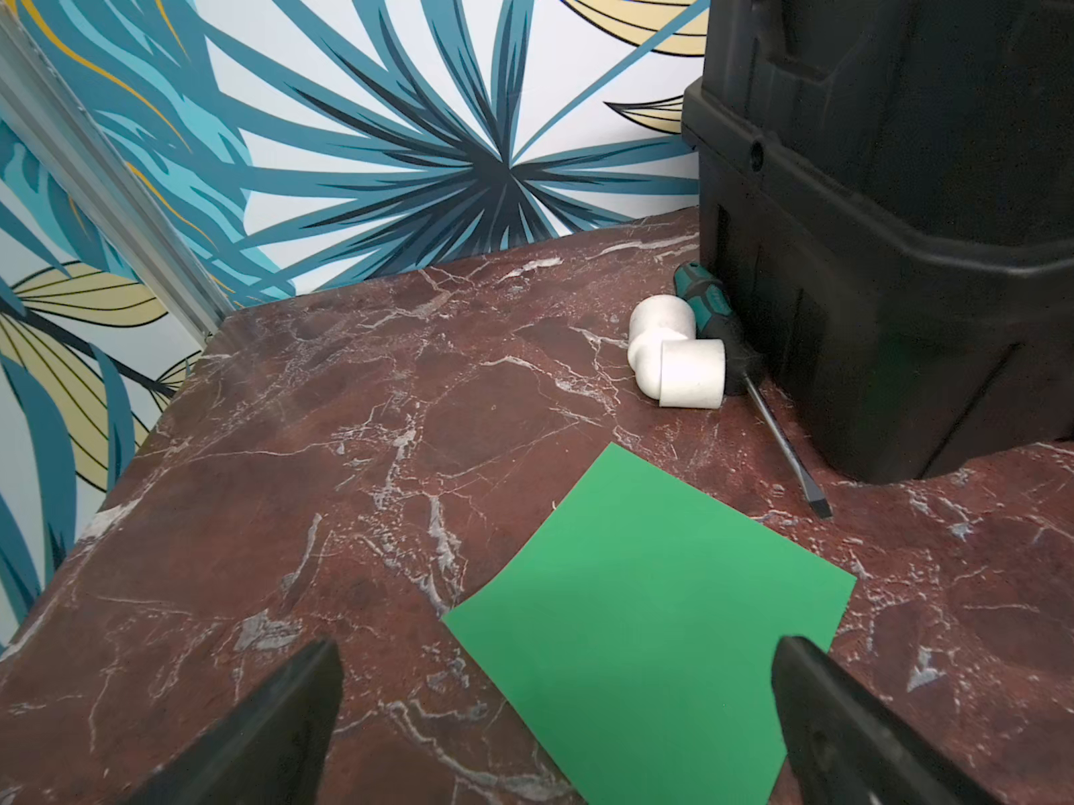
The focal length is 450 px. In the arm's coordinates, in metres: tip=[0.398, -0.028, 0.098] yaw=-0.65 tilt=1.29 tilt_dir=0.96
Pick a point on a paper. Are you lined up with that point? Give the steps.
Paper: at (625, 630)
Where the gripper would land if lowered straight down: (590, 753)
Gap right in the picture ≈ 0.017 m
Gap up in the picture ≈ 0.037 m
Picture right, in the arm's axes = (cos(yaw), sin(yaw)) = (cos(-0.65), sin(-0.65)) = (0.796, -0.605)
Picture up, in the arm's axes = (-sin(yaw), cos(yaw)) = (0.605, 0.796)
Move = gap right × picture right + gap up × picture up = 0.017 × (0.796, -0.605) + 0.037 × (0.605, 0.796) = (0.036, 0.019) m
New position = tip + move = (0.398, -0.028) + (0.036, 0.019) = (0.434, -0.009) m
Length of the move = √(0.036² + 0.019²) = 0.041 m
Lined up (within 0.02 m)? 0.041 ≥ 0.02, so no
